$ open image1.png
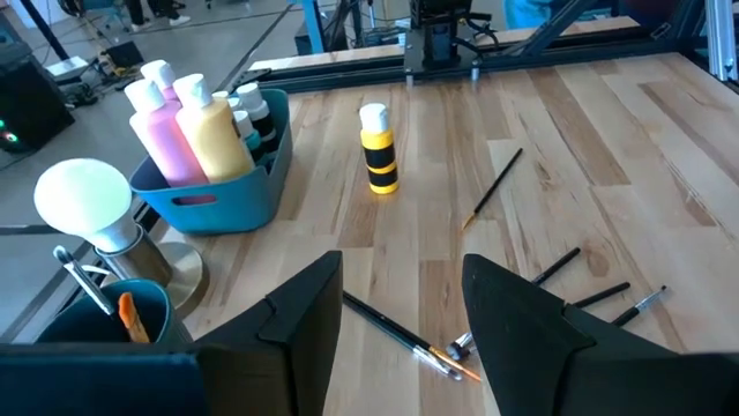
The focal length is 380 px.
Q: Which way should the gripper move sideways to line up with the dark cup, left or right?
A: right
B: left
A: B
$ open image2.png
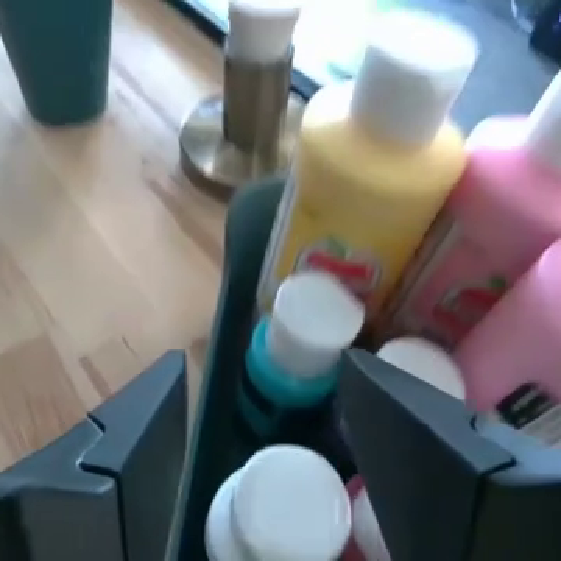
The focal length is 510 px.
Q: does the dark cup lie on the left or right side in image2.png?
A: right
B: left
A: B
